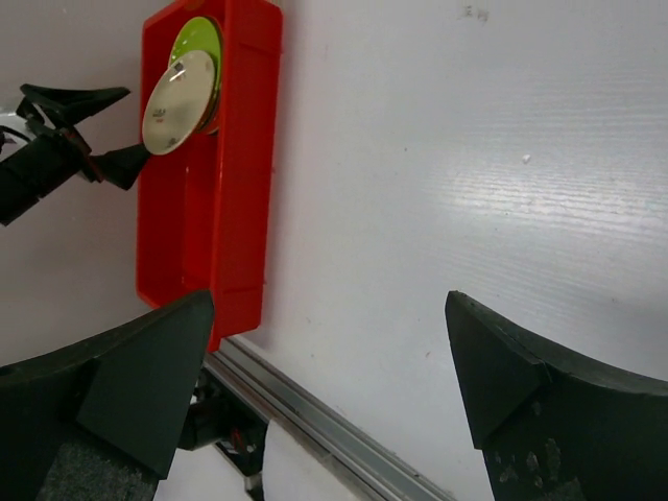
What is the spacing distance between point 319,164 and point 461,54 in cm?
18.4

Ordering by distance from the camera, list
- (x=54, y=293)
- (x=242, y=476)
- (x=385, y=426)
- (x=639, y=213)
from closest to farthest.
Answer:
1. (x=639, y=213)
2. (x=385, y=426)
3. (x=242, y=476)
4. (x=54, y=293)

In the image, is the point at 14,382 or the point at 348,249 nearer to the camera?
the point at 14,382

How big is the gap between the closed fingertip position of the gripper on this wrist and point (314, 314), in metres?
0.318

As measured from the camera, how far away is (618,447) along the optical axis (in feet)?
0.187

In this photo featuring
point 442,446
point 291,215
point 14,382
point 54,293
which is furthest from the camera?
point 54,293

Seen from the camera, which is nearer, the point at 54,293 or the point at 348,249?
the point at 348,249

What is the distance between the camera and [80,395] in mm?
76

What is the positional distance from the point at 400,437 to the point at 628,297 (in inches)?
9.03

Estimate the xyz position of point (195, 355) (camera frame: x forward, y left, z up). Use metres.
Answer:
(0.133, 0.048, -0.035)

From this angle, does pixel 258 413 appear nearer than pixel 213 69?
No

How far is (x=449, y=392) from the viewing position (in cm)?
33.6

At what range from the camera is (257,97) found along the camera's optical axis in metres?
0.474

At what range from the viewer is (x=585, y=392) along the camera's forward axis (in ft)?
0.209

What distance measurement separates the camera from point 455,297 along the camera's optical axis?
0.456ft

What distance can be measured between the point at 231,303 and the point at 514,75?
1.245 ft

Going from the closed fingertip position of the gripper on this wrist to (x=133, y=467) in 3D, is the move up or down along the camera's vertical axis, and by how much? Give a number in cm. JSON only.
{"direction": "down", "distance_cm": 3.2}

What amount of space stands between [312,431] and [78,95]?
0.483m

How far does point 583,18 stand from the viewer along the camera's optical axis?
25.6 cm

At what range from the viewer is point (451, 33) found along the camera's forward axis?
324 millimetres

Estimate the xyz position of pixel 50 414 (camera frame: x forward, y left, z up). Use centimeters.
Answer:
(6.8, 4.9, -2.8)

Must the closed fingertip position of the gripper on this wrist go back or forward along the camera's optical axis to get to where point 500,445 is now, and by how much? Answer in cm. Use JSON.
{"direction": "back", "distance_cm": 5.1}

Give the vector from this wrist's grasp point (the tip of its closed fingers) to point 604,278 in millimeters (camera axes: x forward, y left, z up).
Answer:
(102, -168, 0)

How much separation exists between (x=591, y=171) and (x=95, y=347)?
27.7 cm

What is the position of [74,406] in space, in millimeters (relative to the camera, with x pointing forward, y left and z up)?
(74, 49, -29)

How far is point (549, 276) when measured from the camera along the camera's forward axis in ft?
0.904

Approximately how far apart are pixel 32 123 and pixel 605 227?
60.6 centimetres
